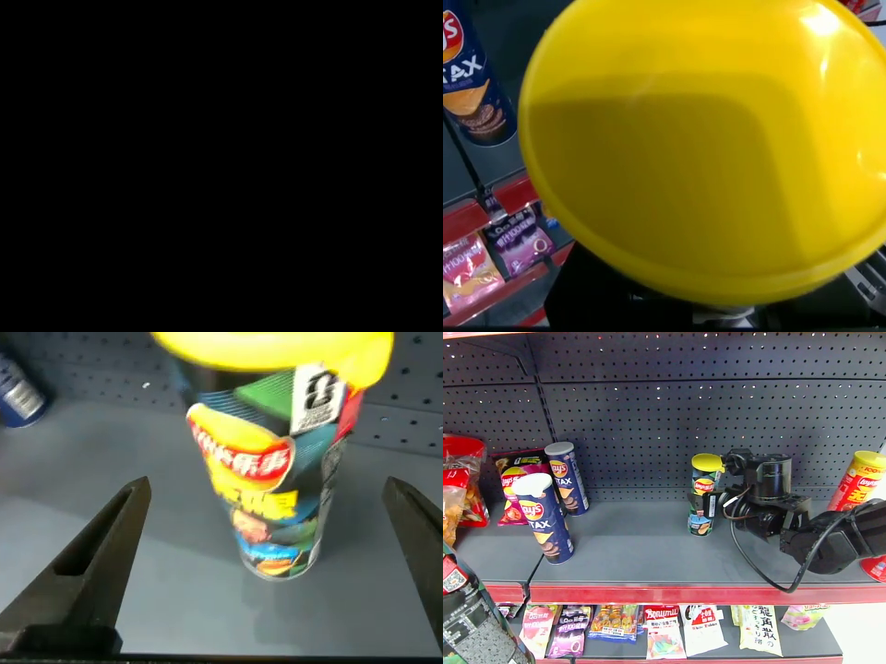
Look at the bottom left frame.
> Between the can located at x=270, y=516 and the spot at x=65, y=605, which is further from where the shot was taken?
The can located at x=270, y=516.
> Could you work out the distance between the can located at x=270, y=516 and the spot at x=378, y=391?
18.1 cm.
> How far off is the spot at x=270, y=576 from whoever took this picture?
24.2 cm.
